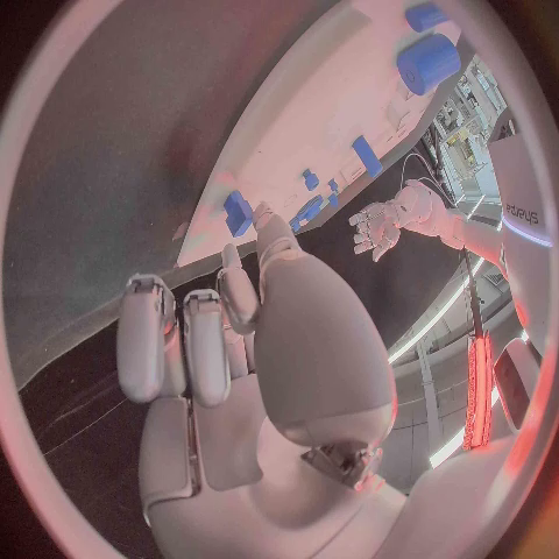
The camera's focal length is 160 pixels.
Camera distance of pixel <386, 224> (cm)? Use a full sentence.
The depth of pixel <386, 224> is 32.6cm.
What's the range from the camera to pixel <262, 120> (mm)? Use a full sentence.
Looking through the camera, pixel <262, 120> is about 67mm away.
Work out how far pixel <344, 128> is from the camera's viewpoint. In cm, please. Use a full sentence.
The z-distance from the camera to pixel <344, 128> is 10.0cm.
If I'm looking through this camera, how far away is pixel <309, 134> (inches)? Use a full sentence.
The depth of pixel <309, 134> is 3.5in.
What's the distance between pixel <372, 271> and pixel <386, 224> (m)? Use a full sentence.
The actual distance between pixel <372, 271> and pixel <386, 224> is close to 0.896m.
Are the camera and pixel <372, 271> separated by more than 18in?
yep
